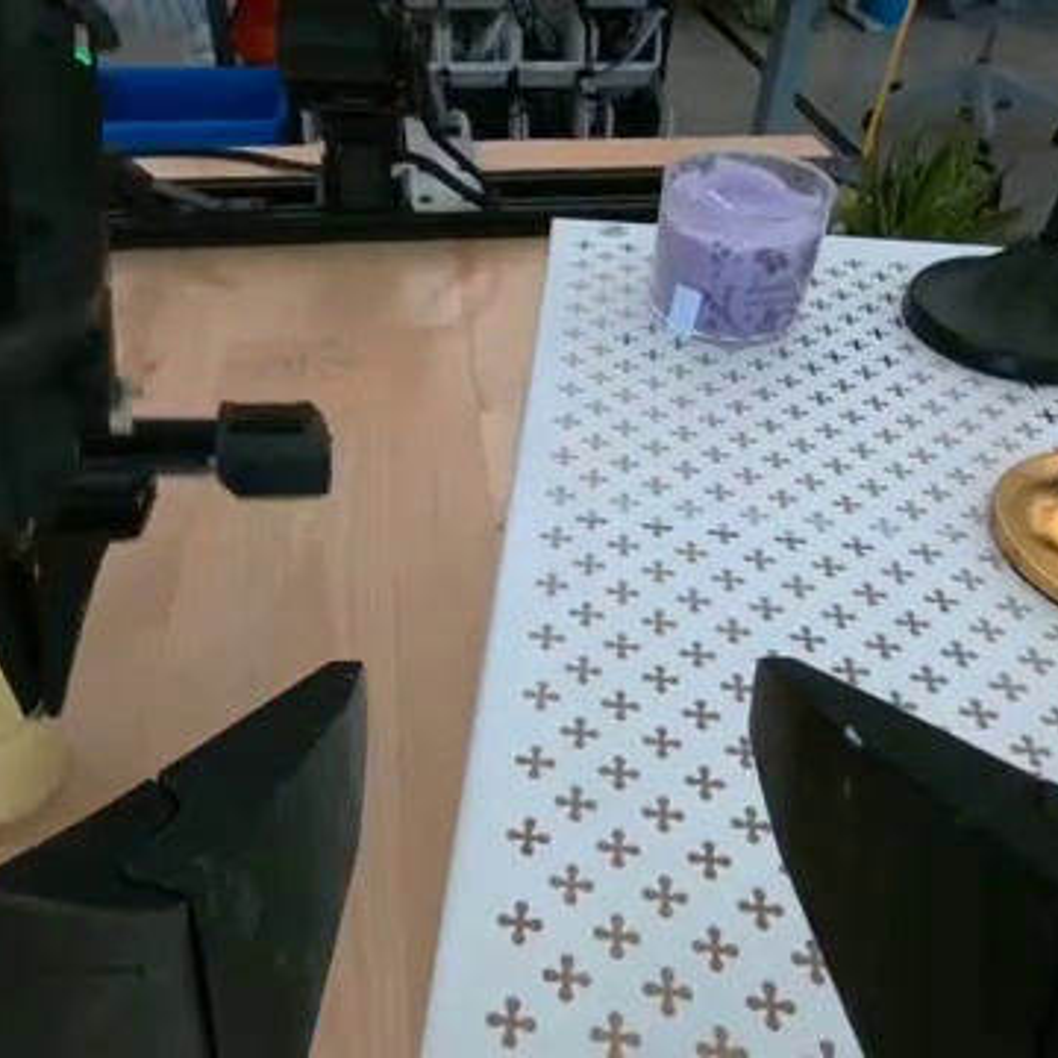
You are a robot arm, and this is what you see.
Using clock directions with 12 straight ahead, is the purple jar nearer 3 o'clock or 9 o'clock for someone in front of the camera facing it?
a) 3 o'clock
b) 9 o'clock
b

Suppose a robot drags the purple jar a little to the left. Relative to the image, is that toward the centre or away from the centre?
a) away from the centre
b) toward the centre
b

